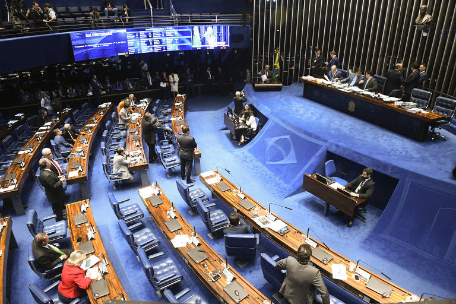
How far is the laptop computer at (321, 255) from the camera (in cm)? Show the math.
Edges: (312, 249), (330, 260)
Physical size ≈ 36.4 cm
Size in pixels = √((330 - 312)² + (260 - 249)²) = 21 px
Focal length ≈ 320 px
Distance from the camera = focal length × physical size / size in pixels = 320 × 36.4 / 21 = 554.7 cm
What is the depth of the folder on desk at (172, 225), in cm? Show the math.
Edges: (167, 227), (179, 222)
Physical size ≈ 25.9 cm
Size in pixels = √((179 - 167)² + (227 - 222)²) = 13 px
Distance from the camera = focal length × physical size / size in pixels = 320 × 25.9 / 13 = 637.5 cm
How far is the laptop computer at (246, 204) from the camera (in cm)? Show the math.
Edges: (241, 200), (252, 208)
Physical size ≈ 31.1 cm
Size in pixels = √((252 - 241)² + (208 - 200)²) = 14 px
Distance from the camera = focal length × physical size / size in pixels = 320 × 31.1 / 14 = 710.9 cm
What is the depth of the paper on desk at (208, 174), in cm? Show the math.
Edges: (200, 176), (214, 171)
Physical size ≈ 37.3 cm
Size in pixels = √((214 - 200)² + (176 - 171)²) = 15 px
Distance from the camera = focal length × physical size / size in pixels = 320 × 37.3 / 15 = 795.7 cm
